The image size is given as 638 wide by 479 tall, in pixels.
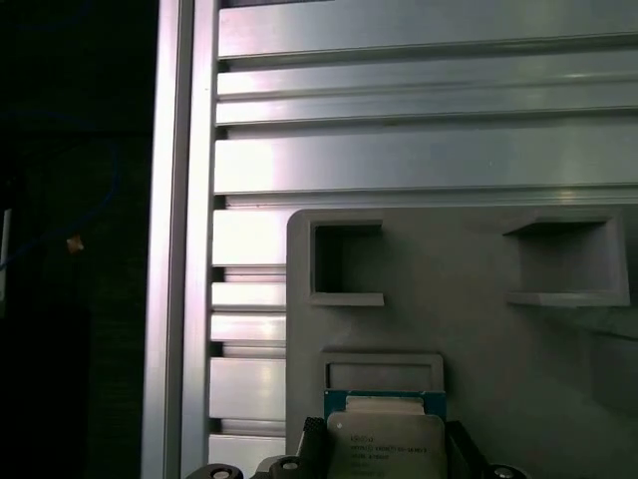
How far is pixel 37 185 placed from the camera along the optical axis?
46.63 inches

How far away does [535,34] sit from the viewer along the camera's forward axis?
20.5 cm

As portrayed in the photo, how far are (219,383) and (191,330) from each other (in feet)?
0.102

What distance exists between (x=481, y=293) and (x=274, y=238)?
0.108 m

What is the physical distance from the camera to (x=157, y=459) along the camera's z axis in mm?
203

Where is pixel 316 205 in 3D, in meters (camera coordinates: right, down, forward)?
(-0.002, -0.021, 0.207)

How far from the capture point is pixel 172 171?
21.0 centimetres

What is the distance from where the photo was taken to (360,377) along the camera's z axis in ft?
0.587

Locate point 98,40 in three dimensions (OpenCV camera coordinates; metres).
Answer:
(-0.686, -0.634, 1.208)

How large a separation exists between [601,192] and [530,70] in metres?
0.073

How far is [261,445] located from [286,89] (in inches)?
7.32

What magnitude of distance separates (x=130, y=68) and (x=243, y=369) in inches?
50.41

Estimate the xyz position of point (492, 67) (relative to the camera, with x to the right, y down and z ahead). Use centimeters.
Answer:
(9.1, -9.4, 20.6)

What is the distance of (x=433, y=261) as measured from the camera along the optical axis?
0.636 feet

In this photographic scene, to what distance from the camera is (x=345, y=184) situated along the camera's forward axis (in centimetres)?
20.5

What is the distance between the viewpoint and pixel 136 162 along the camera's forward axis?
1.171 meters

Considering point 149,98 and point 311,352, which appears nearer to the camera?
point 311,352

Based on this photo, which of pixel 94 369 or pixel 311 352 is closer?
pixel 311 352

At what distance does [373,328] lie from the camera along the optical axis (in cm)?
19.0

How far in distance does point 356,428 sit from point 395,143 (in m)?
0.138

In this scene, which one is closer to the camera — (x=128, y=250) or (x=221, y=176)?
(x=221, y=176)
